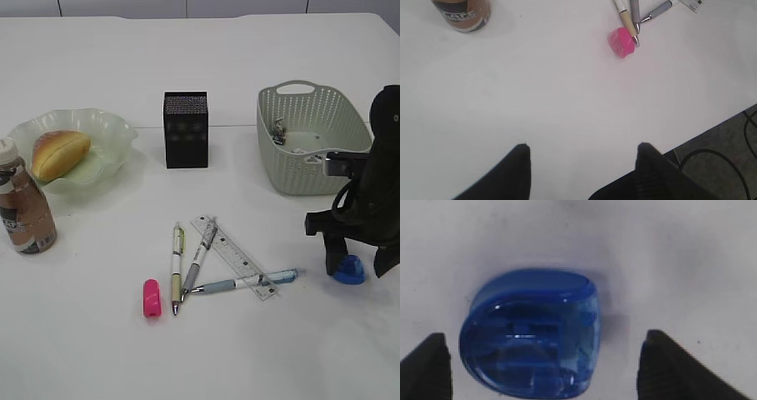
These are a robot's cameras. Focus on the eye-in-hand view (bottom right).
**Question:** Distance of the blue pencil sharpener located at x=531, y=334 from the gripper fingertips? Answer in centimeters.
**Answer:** 0.6

